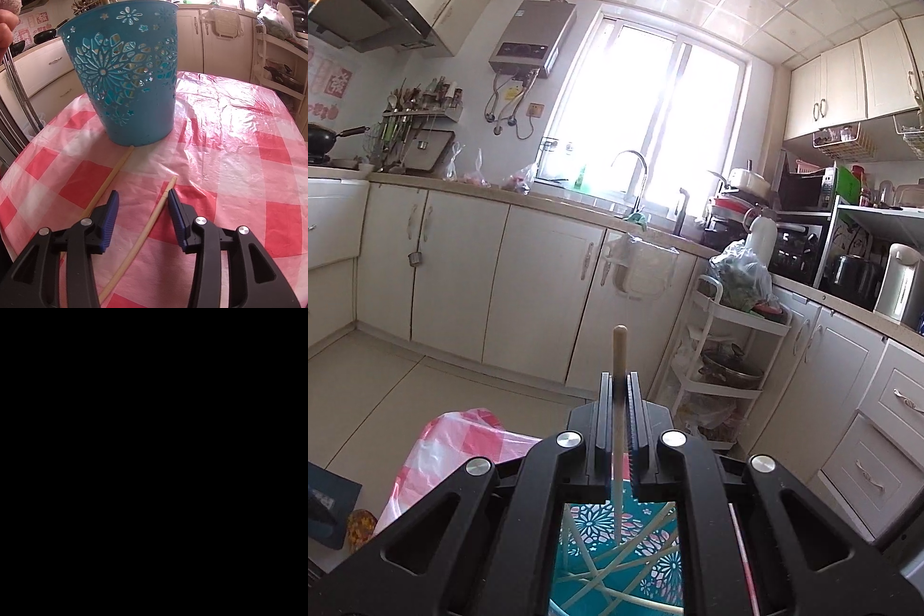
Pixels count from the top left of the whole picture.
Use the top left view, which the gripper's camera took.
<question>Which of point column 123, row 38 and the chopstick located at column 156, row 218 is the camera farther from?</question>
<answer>The chopstick located at column 156, row 218 lies farther out.</answer>
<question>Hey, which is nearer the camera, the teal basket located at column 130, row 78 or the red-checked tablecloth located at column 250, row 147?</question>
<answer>Pretty sure it's the teal basket.</answer>
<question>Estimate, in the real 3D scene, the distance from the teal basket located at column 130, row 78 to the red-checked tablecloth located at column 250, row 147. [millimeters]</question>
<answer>Roughly 160 millimeters in a straight line.</answer>
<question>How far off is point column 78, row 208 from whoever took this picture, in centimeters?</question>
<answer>Around 12.5 centimeters.</answer>
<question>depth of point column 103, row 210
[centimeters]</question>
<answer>Somewhere near 8.9 centimeters.</answer>
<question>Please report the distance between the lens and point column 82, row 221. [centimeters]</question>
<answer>Roughly 7.3 centimeters.</answer>
